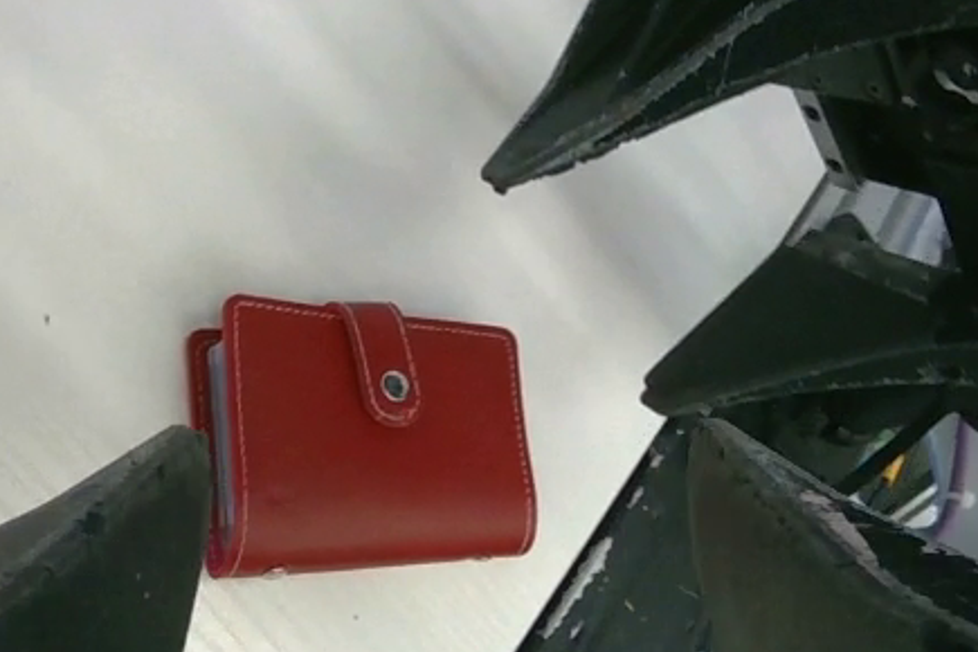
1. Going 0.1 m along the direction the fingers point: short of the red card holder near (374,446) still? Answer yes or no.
No.
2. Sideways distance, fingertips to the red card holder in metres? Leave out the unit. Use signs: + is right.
-0.022
